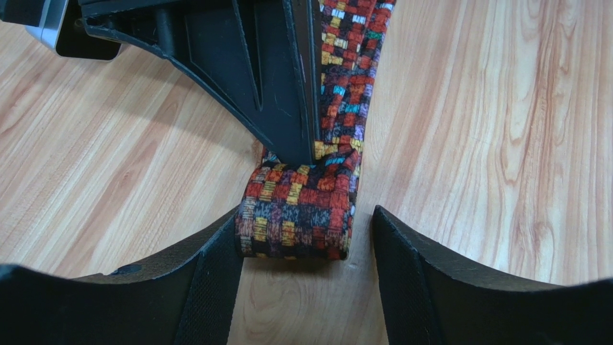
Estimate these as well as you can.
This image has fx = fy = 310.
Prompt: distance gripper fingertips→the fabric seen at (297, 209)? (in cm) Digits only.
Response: 3

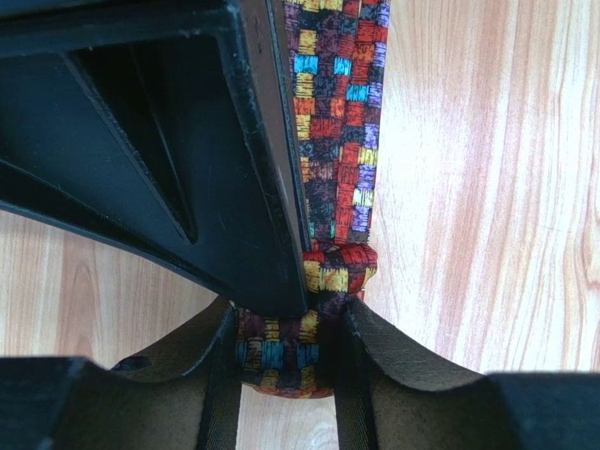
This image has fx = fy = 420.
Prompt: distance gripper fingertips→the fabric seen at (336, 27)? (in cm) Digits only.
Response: 9

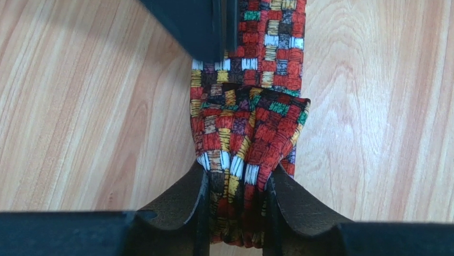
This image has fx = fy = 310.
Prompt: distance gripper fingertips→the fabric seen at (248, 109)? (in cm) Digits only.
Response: 4

